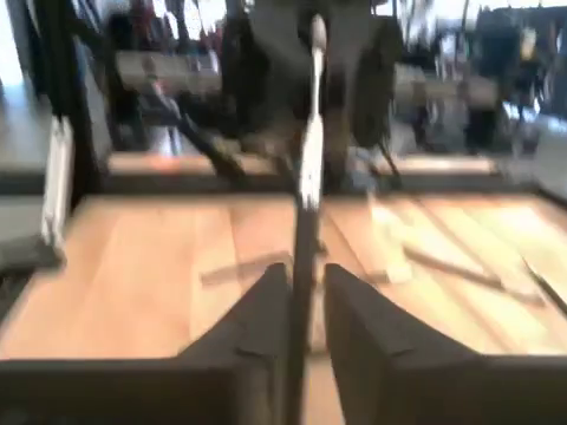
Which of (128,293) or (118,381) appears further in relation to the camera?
(128,293)

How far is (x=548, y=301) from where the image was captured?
38.7 cm

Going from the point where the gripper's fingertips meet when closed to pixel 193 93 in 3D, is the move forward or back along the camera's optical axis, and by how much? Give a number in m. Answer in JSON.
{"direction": "forward", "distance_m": 0.057}

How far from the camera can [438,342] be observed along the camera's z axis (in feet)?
0.212

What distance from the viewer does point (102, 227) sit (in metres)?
0.451

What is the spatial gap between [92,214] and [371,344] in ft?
1.594

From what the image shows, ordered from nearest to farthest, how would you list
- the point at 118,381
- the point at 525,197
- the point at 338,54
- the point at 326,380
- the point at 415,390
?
the point at 118,381, the point at 415,390, the point at 338,54, the point at 326,380, the point at 525,197

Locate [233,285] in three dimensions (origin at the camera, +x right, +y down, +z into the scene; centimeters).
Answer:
(-4.9, 7.1, 37.2)

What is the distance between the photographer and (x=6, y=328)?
0.973 feet

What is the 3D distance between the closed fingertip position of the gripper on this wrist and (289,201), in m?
0.448

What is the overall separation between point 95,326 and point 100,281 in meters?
0.062

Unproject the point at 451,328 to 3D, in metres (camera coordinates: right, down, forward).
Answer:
(0.147, 0.102, 0.340)

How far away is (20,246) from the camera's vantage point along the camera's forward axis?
39.7cm

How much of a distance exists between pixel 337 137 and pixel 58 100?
423mm

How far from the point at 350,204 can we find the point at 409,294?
205 millimetres

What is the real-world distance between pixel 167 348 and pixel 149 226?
205 millimetres

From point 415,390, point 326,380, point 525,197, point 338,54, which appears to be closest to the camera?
point 415,390

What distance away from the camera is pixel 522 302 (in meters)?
0.382

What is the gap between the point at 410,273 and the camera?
0.413m

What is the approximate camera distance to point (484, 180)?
2.163ft

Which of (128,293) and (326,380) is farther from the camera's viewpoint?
(128,293)

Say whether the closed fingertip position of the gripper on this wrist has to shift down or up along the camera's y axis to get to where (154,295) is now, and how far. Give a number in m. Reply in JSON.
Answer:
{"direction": "down", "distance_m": 0.058}

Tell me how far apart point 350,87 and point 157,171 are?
18.70 inches

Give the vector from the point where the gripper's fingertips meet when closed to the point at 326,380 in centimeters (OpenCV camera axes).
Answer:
(2.4, 10.3, 16.9)

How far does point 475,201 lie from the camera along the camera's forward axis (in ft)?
2.003

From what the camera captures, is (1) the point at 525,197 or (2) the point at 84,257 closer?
(2) the point at 84,257

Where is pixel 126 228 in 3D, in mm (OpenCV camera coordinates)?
(-188, 19, 452)
